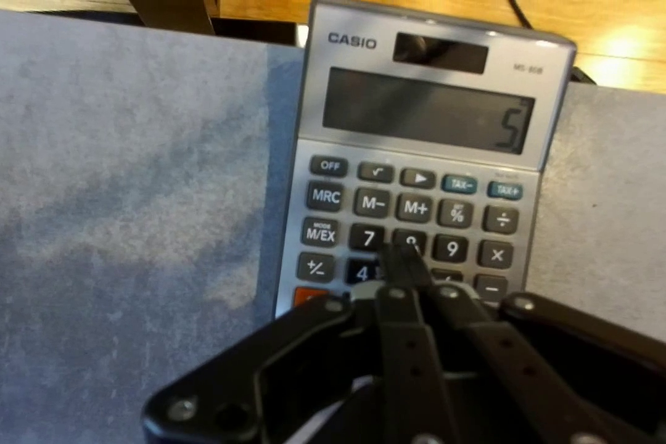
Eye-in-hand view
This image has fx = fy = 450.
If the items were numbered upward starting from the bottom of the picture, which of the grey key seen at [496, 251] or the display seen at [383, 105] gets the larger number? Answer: the display
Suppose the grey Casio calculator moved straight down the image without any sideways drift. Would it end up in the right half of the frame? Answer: yes
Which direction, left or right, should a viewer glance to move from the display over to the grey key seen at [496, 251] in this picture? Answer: right
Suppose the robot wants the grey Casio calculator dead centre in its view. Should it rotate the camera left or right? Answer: right
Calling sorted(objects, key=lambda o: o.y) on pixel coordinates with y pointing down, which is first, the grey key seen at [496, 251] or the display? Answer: the display
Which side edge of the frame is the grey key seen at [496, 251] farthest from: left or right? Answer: left
